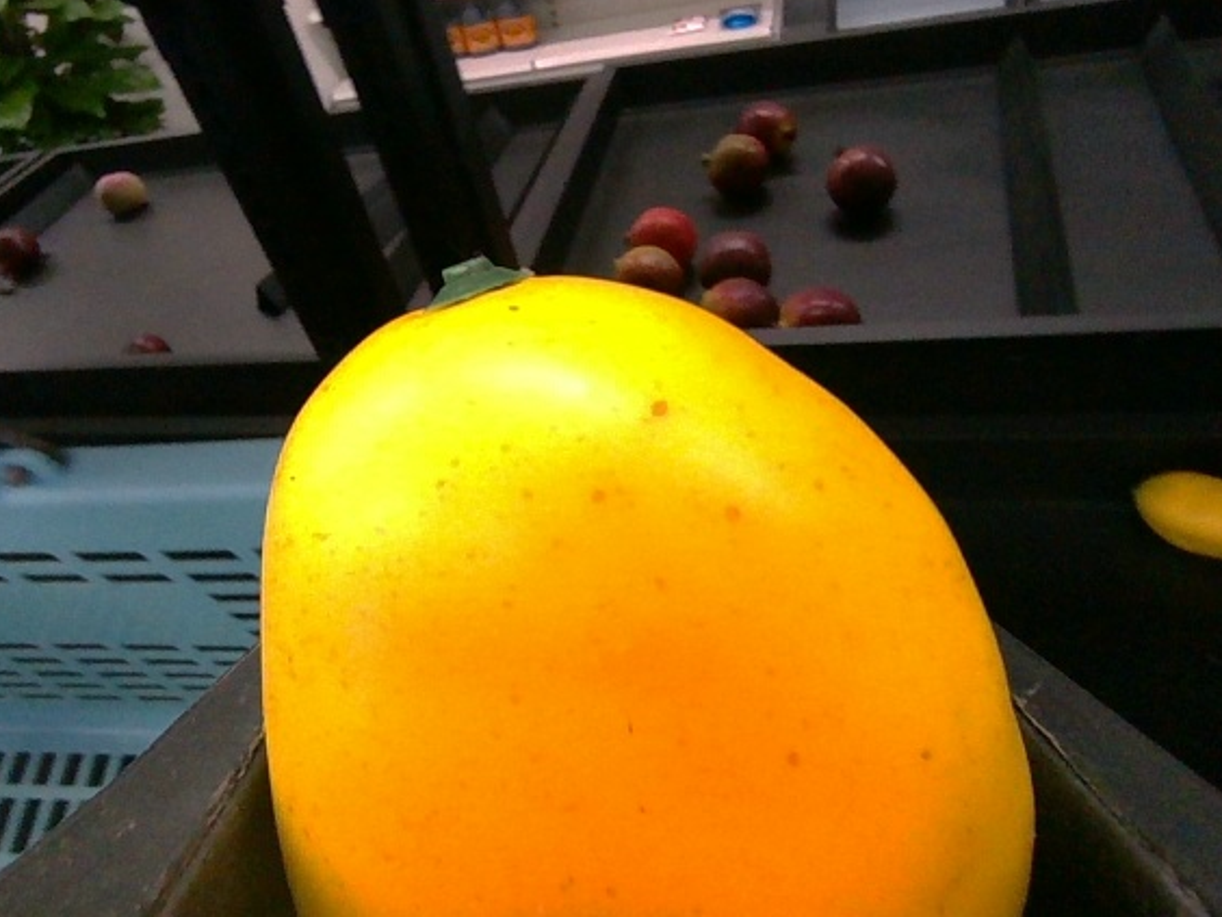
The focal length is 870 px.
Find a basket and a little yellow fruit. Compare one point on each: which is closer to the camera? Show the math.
Basket: pixel (3, 608), depth ≈ 30.2 cm
Little yellow fruit: pixel (633, 644), depth ≈ 6.0 cm
Depths: 6.0 < 30.2
Closer to the camera: little yellow fruit
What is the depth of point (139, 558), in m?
0.260
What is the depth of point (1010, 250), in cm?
87.5
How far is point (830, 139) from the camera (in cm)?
113.6
